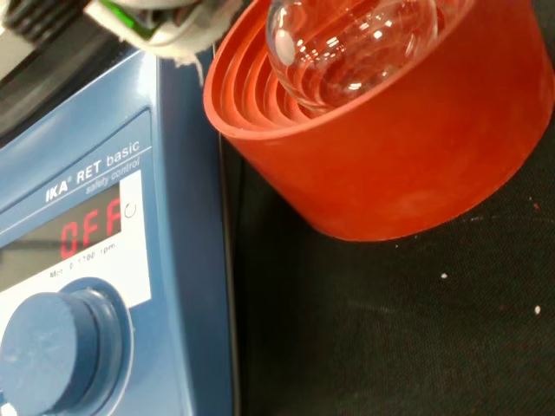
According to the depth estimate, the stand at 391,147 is 12.7 cm from the camera.
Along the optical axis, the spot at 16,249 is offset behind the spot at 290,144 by 4.4 cm.
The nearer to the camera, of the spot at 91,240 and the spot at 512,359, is the spot at 512,359.
